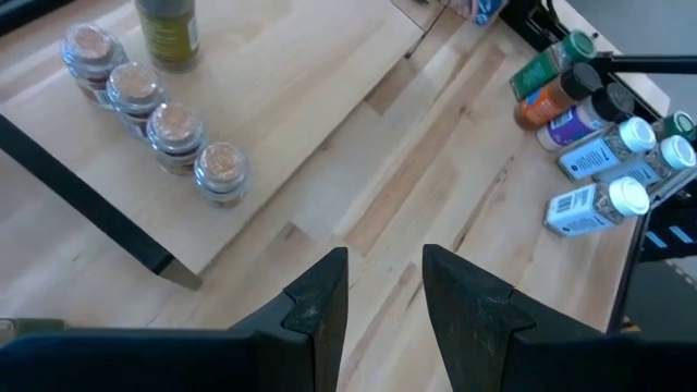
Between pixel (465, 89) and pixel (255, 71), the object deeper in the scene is pixel (465, 89).
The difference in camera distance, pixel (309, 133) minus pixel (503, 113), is -7in.
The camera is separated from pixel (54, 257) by 12in.
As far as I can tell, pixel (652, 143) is 17in from the camera.
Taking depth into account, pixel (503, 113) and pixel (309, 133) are 13in apart.
